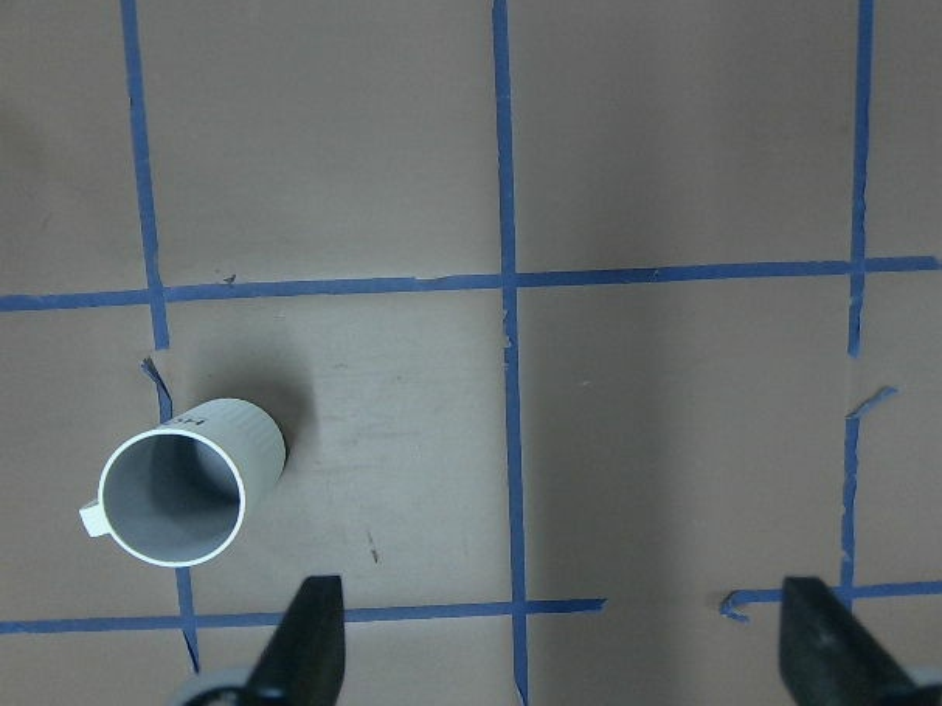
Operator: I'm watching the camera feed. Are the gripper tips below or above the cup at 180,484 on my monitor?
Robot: Below.
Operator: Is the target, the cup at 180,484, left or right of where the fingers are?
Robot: Left.
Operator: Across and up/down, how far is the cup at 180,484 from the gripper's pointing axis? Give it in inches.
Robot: 9.0 inches left, 3.1 inches down.
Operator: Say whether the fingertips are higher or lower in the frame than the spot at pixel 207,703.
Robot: Higher.
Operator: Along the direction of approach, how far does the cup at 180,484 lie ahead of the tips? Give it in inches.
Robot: Roughly 12.4 inches.
